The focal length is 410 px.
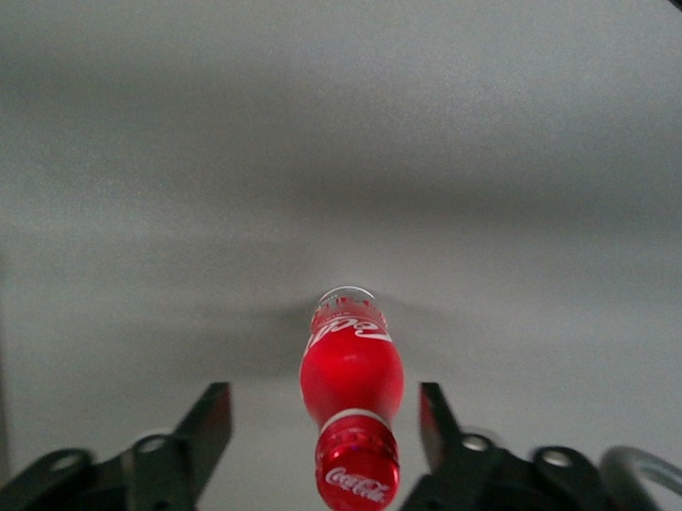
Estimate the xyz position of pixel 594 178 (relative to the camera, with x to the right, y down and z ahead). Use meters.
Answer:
(0.181, -0.057, 0.298)

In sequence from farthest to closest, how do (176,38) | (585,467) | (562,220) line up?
(562,220) → (176,38) → (585,467)

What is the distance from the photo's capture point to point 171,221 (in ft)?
0.957

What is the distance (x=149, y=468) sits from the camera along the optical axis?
9.5cm

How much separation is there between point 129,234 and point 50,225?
5.6 cm

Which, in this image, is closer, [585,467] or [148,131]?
[585,467]

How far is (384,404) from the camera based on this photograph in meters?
0.161

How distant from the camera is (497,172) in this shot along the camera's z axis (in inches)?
11.62

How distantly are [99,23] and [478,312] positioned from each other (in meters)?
0.335

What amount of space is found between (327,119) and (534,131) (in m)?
0.149

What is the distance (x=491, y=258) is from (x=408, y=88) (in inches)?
5.34

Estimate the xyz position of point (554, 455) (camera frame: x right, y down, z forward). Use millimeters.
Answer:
(48, 46, 93)

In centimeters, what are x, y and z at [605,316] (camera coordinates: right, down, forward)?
(19.7, 4.6, 30.8)

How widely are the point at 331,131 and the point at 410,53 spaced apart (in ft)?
0.253

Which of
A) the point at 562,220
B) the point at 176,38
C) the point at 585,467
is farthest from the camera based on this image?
the point at 562,220

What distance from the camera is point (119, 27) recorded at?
27.8 cm

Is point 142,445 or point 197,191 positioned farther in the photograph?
point 197,191

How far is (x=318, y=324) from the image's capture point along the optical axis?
0.810 ft

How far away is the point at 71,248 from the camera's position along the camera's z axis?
291mm

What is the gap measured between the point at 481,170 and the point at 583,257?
101 millimetres

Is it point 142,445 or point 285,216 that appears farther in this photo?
point 285,216

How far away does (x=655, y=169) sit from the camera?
29.8 centimetres

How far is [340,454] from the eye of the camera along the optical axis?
0.418ft
